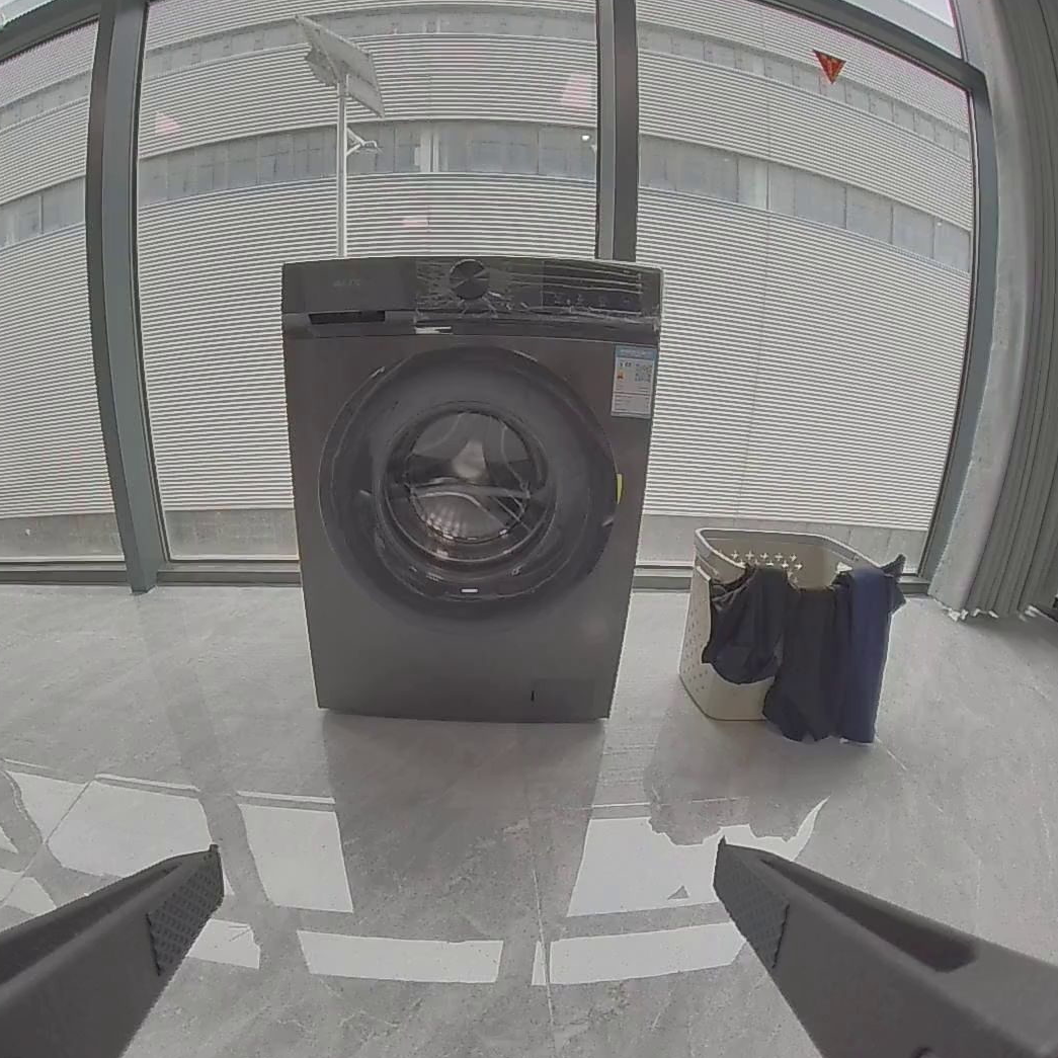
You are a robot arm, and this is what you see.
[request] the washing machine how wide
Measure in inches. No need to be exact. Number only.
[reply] 22
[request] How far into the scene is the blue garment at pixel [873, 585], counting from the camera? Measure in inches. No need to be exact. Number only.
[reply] 33
